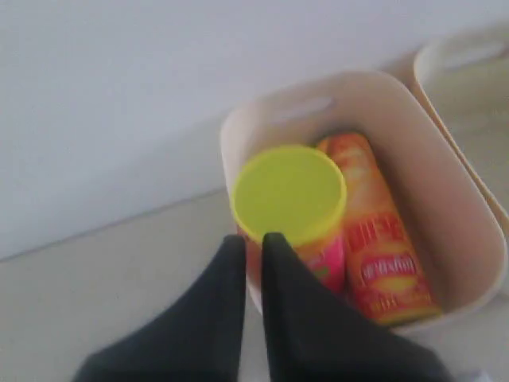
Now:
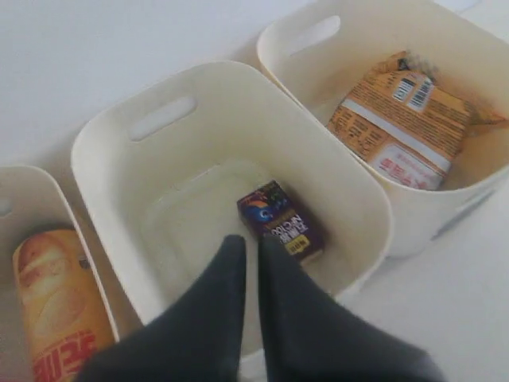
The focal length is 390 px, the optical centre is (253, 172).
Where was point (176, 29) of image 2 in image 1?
out of view
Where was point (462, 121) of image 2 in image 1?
out of view
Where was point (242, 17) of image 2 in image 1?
out of view
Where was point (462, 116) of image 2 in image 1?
out of view
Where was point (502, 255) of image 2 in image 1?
out of view
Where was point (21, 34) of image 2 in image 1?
out of view
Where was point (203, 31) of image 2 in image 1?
out of view
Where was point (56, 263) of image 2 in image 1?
[361, 159]
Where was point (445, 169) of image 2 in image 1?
out of view
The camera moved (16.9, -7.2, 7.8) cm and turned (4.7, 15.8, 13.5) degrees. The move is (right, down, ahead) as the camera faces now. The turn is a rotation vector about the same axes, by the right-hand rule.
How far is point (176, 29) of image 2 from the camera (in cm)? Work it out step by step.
Match in image 1: out of view, so can't triangulate
Estimated depth: about 32.2 cm
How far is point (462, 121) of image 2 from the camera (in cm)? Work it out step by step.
Match in image 1: out of view, so can't triangulate
Estimated depth: about 35.8 cm
